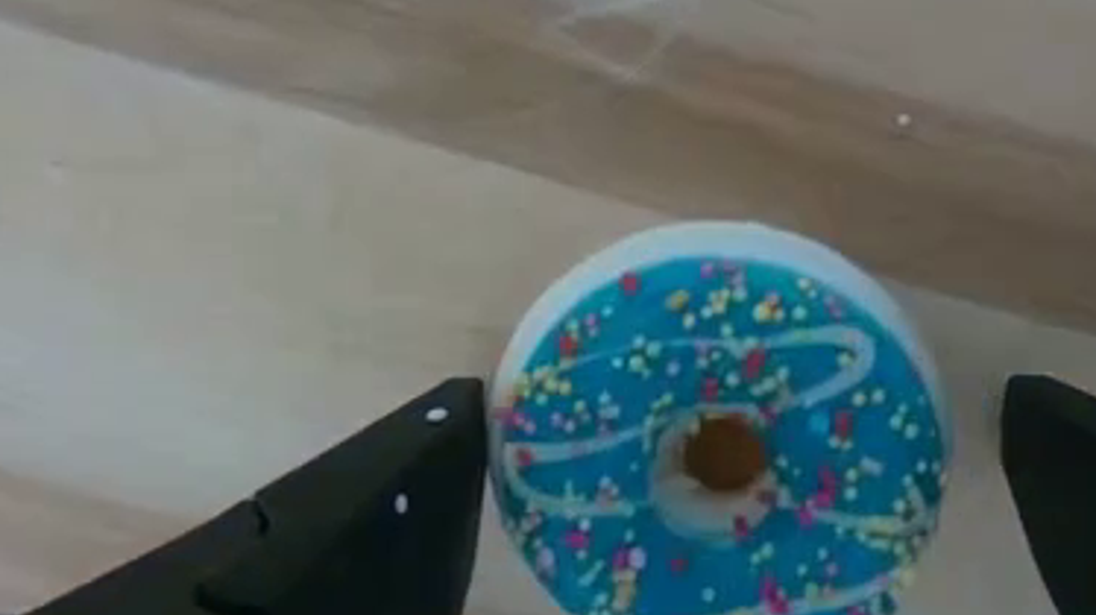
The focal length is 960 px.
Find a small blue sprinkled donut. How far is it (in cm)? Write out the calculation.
Location: (719, 452)
Edges: (514, 343), (921, 546)
Apparent size = sqrt((921 - 514)**2 + (546 - 343)**2) = 455 px
True size ~ 4.5 cm
Distance = focal length * true size / apparent size = 960 * 4.5 / 455 = 9.5 cm
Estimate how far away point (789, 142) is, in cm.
10.6
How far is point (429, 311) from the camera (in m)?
0.111
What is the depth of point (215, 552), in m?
0.066
